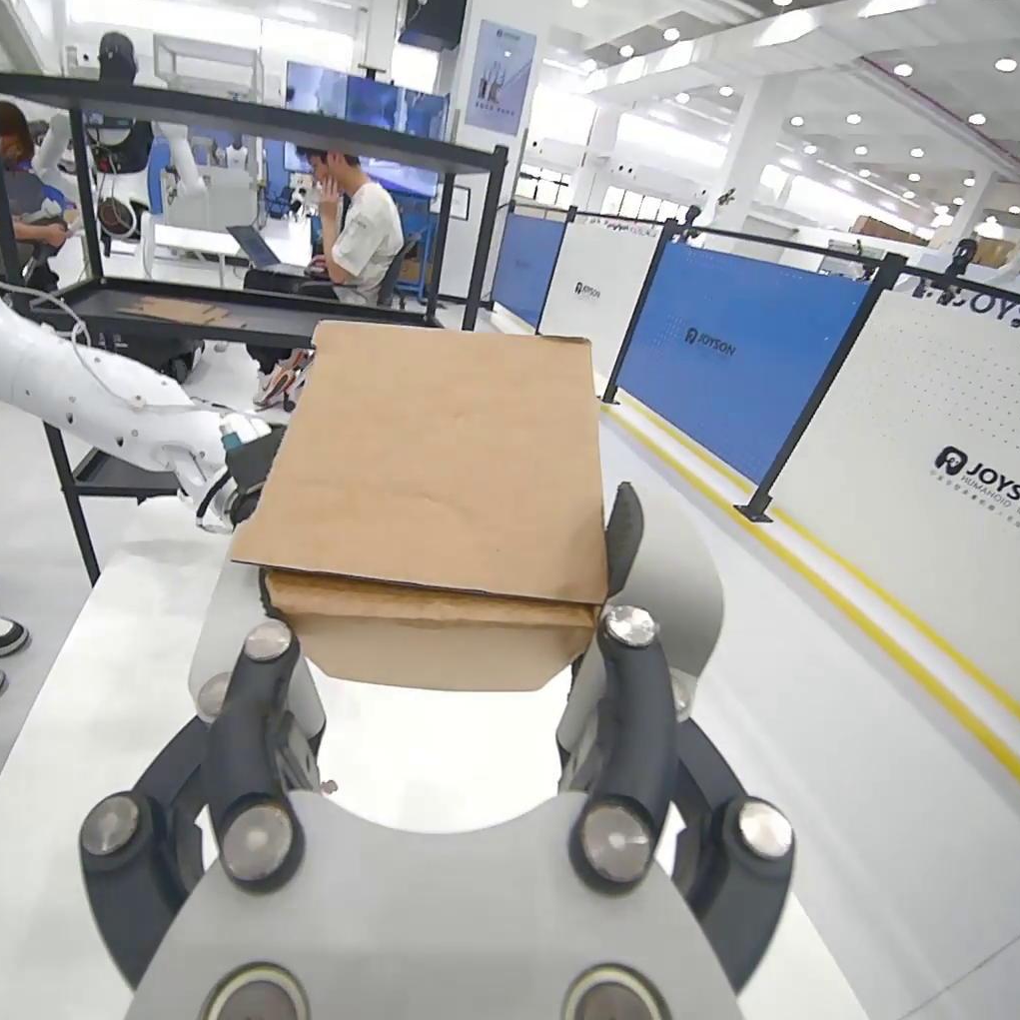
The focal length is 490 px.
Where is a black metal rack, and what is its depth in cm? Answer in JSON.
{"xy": [261, 318], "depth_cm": 97.4}
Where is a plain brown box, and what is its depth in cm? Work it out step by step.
Location: (426, 530)
Endpoints: (263, 496), (603, 520)
Span in the image = √((603 - 263)² + (520 - 496)²) = 341 px
True span ≈ 7.2 cm
Depth = focal length × true span / span in the image = 490 × 7.2 / 341 = 10.3 cm
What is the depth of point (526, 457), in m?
0.110
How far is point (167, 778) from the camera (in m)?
0.077
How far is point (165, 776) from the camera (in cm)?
7.7
